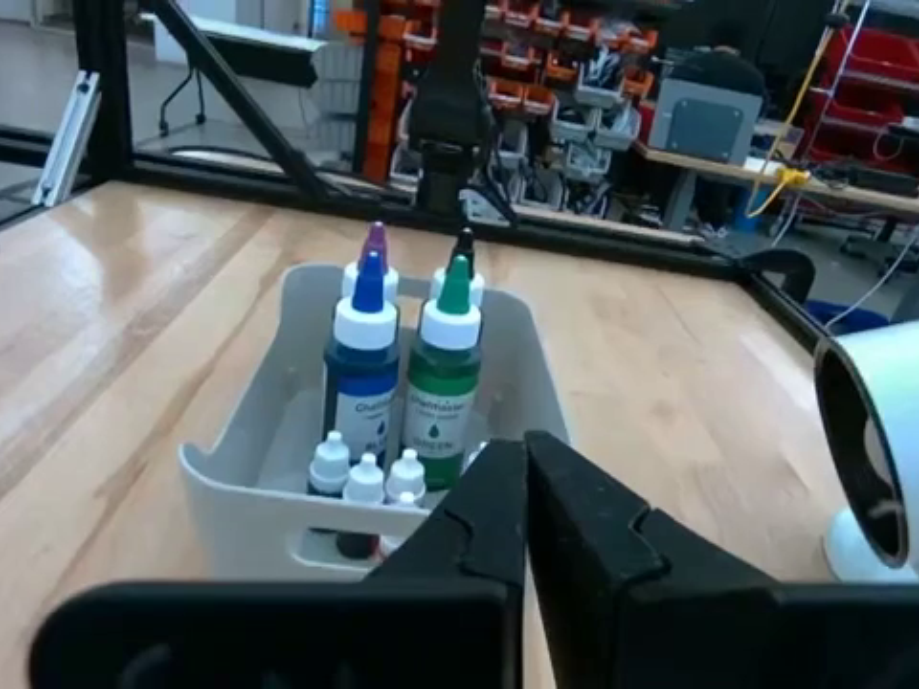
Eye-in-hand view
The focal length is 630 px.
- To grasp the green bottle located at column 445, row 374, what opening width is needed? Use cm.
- Just about 3.3 centimeters.
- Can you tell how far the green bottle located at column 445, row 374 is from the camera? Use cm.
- 28.9 centimeters or so.
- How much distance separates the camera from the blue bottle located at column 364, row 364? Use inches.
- Depth: 10.9 inches.
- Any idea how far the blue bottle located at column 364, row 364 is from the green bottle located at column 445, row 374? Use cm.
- Just about 3.7 centimeters.
